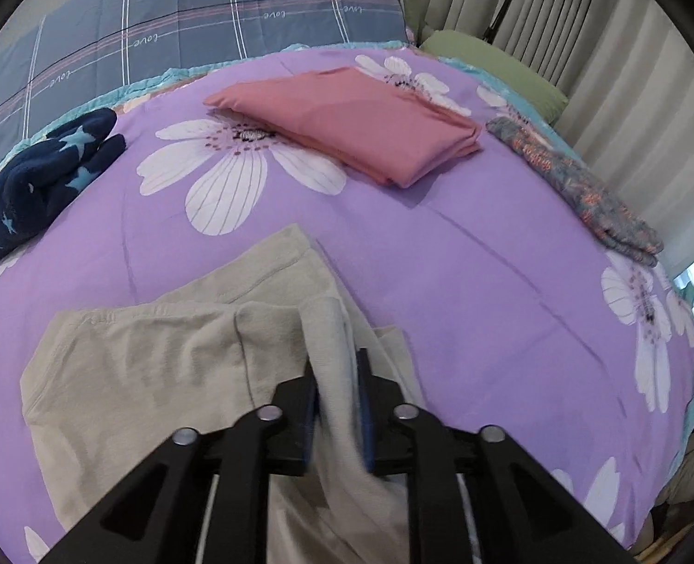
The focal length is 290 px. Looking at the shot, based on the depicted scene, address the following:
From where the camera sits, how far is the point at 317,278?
0.493ft

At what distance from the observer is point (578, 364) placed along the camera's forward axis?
0.481 ft

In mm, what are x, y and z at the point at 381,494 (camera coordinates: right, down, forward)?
(12, 69, 74)

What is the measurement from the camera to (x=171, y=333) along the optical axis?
0.123 m

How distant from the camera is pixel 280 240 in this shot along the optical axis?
0.539 feet

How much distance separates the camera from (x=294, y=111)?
21.8cm

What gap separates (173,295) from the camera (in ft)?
0.456

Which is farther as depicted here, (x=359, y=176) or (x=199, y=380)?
(x=359, y=176)

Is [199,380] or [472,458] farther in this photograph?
[199,380]

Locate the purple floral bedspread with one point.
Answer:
[458,273]

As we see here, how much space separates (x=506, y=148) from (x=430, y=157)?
248 millimetres

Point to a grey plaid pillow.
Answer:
(180,27)

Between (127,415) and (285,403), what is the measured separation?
0.301ft

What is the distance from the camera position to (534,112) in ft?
1.732

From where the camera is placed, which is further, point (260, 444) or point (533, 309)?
point (533, 309)

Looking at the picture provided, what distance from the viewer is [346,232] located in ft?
0.572

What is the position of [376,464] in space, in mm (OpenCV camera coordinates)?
(8, 48, 64)

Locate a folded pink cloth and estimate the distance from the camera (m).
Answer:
[356, 120], 0.215 m

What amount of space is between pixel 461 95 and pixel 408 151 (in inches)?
16.62

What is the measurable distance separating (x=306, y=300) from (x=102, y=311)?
0.405ft
